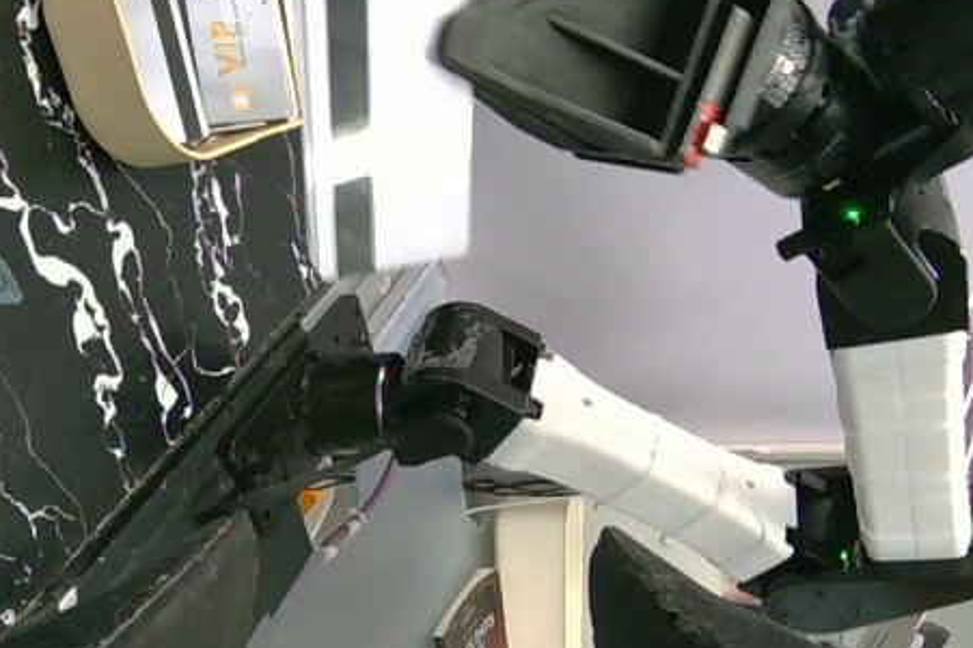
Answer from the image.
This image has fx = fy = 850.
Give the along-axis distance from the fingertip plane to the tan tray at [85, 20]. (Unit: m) 0.260 m
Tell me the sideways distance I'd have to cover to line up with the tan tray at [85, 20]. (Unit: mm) 138 mm left
